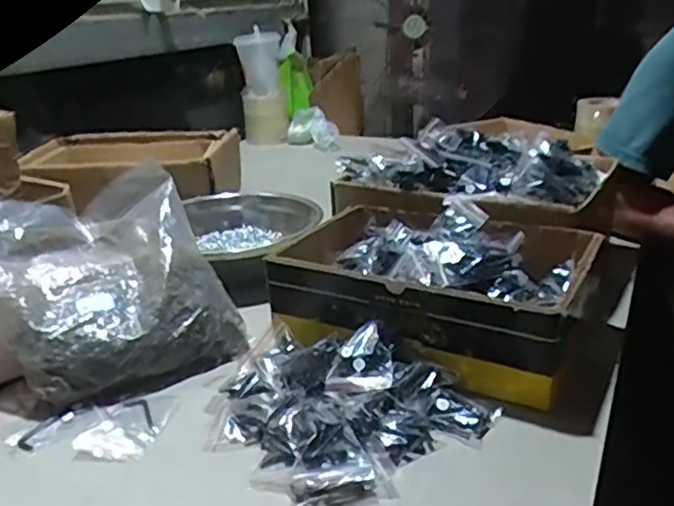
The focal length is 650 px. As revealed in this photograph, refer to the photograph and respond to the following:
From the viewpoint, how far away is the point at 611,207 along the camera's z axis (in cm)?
88.0

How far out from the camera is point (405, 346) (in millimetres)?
619

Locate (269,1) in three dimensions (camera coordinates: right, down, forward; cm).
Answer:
(-17.7, -65.8, 170.9)

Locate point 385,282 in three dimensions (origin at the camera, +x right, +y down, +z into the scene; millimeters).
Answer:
(45, 27, 611)

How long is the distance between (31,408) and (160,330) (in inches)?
5.38

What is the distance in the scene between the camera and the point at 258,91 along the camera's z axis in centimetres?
160.2

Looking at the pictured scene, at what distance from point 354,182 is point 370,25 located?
1.48 metres

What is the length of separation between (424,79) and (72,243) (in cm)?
172.6

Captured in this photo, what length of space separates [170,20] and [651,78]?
3.217ft

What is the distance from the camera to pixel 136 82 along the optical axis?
6.365 ft

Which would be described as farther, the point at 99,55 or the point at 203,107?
the point at 203,107

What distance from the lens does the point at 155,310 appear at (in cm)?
65.5

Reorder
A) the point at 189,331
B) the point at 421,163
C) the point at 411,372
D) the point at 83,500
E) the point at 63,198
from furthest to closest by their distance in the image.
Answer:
the point at 63,198, the point at 421,163, the point at 189,331, the point at 411,372, the point at 83,500

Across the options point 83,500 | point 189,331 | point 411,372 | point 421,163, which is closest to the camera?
point 83,500

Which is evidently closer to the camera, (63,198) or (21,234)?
(21,234)

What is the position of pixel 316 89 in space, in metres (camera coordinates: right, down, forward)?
(-0.051, -0.415, 1.656)

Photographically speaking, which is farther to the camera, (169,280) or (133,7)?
(133,7)

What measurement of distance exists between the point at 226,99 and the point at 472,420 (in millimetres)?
1541

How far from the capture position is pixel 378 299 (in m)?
0.62

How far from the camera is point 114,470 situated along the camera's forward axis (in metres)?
0.53

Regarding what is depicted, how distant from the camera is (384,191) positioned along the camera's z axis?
2.641 feet

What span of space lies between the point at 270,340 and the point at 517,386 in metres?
0.27

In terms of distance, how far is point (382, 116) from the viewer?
7.827 feet
